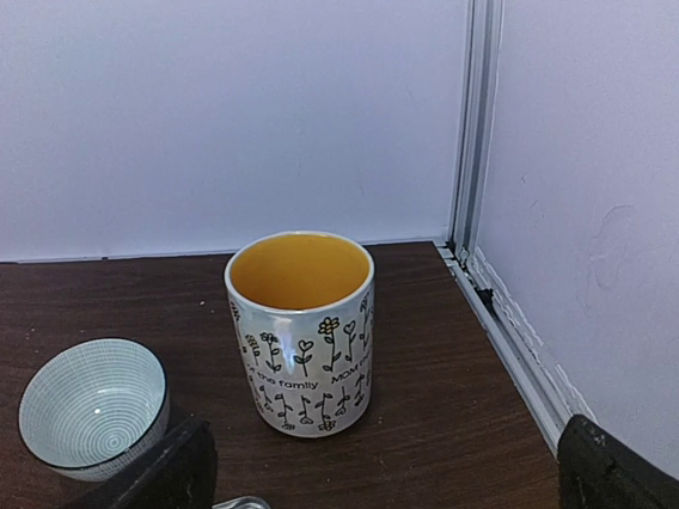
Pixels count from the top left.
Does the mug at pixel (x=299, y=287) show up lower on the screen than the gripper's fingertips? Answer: No.
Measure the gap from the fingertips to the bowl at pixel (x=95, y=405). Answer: 10.2 in.
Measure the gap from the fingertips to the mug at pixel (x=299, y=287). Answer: 7.5 in.
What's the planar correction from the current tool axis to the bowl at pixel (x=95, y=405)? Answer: Left: 8.2 in and down: 4.8 in.
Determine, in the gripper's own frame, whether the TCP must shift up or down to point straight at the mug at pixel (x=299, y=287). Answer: Down.
